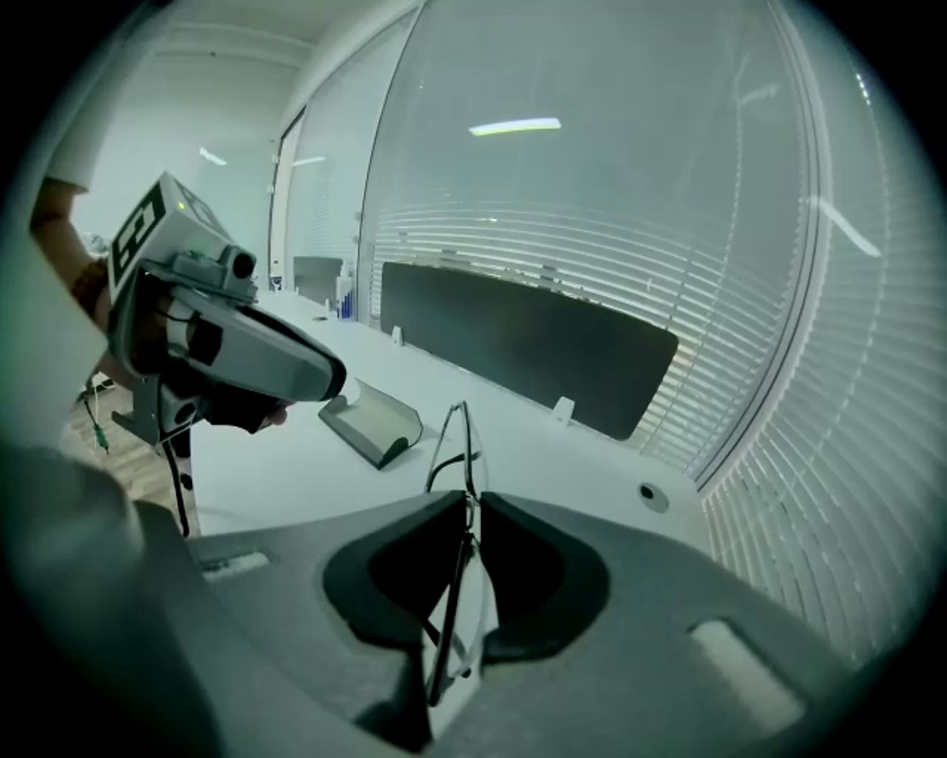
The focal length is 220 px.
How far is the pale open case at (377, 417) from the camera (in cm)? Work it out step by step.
True size ≈ 10.4 cm
Opposite edges: (352, 446), (394, 398)
Size in the image = √((394 - 352)² + (446 - 398)²) = 64 px
Depth = focal length × true size / size in the image = 220 × 10.4 / 64 = 35.8 cm
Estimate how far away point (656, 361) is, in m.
0.350
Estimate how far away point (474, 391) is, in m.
0.530
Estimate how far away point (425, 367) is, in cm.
59.7
